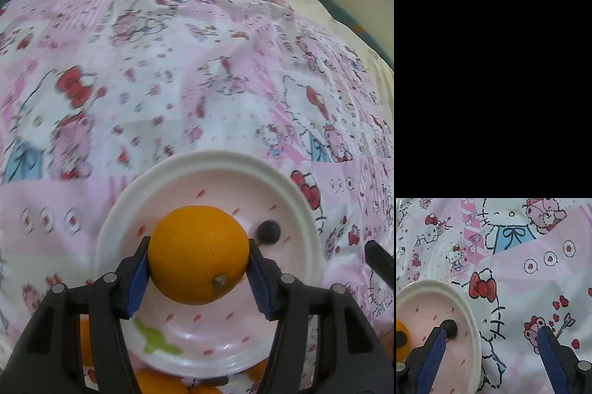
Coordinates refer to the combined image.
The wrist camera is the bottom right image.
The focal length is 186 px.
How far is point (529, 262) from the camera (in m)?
0.195
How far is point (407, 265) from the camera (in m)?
0.289
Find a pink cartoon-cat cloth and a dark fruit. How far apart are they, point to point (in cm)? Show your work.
Pink cartoon-cat cloth: pixel (559, 233), depth ≈ 18.6 cm
Dark fruit: pixel (450, 327), depth ≈ 21.3 cm
Offset across the image ≈ 16.1 cm
Depth offset = 21.3 - 18.6 = 2.7 cm
Distance = sqrt(offset across the image^2 + depth offset^2) = sqrt(16.1^2 + 2.7^2) = 16.3 cm
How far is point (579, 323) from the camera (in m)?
0.160
